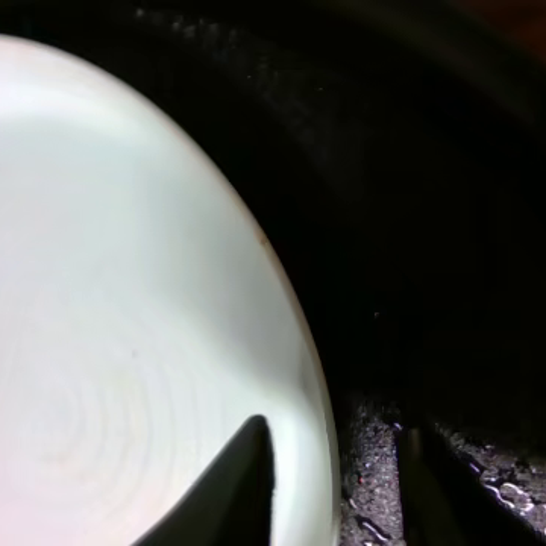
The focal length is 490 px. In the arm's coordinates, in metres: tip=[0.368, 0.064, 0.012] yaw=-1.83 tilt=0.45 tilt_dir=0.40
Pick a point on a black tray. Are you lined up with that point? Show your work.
Black tray: at (524, 305)
Where the gripper would land: (342, 420)
Error right in the picture ≈ 0.037 m
Error up in the picture ≈ 0.028 m
Picture right, in the arm's axes = (cos(yaw), sin(yaw)) = (cos(-1.83), sin(-1.83)) = (-0.256, -0.967)
Picture up, in the arm's axes = (-sin(yaw), cos(yaw)) = (0.967, -0.256)
Move = error right · picture right + error up · picture up = 0.037 · (-0.256, -0.967) + 0.028 · (0.967, -0.256) = (0.018, -0.043) m
New position = tip + move = (0.368, 0.064) + (0.018, -0.043) = (0.386, 0.021) m
Length of the move = √(0.018² + (-0.043)²) = 0.047 m
Lined up (within 0.02 m)? 0.047 ≥ 0.02, so no
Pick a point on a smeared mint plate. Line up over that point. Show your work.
Smeared mint plate: at (70, 305)
Where the gripper would land: (342, 420)
Error right in the picture ≈ -0.071 m
Error up in the picture ≈ 0.023 m
Picture right, in the arm's axes = (cos(yaw), sin(yaw)) = (cos(-1.83), sin(-1.83)) = (-0.256, -0.967)
Picture up, in the arm's axes = (-sin(yaw), cos(yaw)) = (0.967, -0.256)
Move = error right · picture right + error up · picture up = -0.071 · (-0.256, -0.967) + 0.023 · (0.967, -0.256) = (0.040, 0.063) m
New position = tip + move = (0.368, 0.064) + (0.040, 0.063) = (0.408, 0.127) m
Length of the move = √(0.040² + 0.063²) = 0.075 m
Lined up before moving (within 0.02 m)? 0.075 ≥ 0.02, so no
